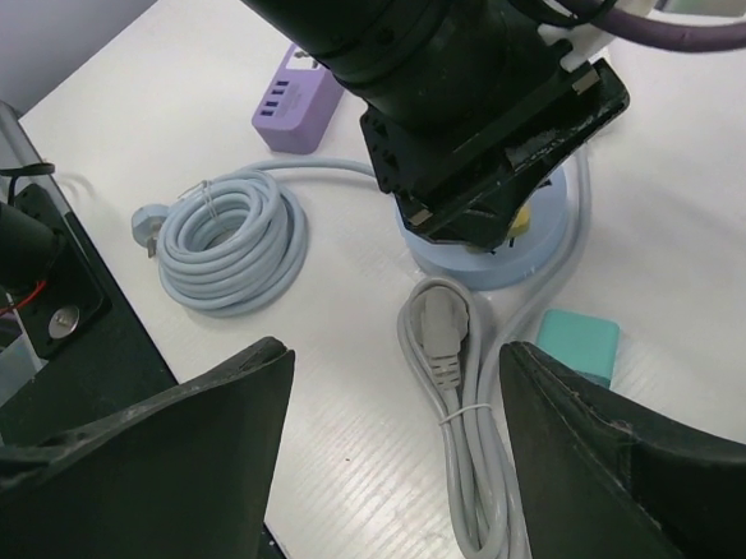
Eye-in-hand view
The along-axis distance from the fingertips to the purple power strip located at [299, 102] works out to 28 cm.
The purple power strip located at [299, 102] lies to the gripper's left.
